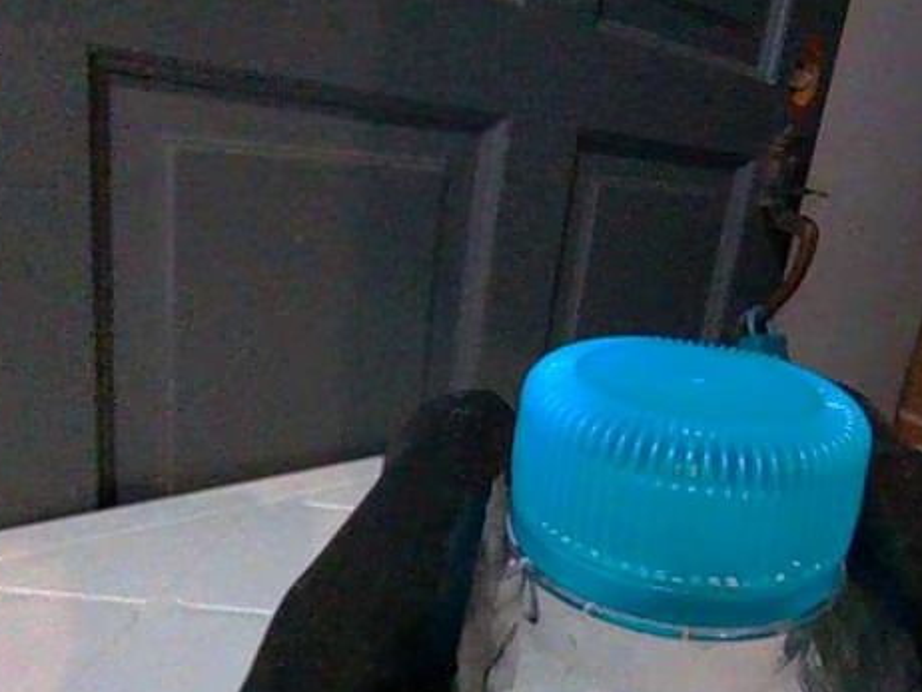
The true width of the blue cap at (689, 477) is 0.029 meters.
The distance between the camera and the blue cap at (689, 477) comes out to 0.060 meters.
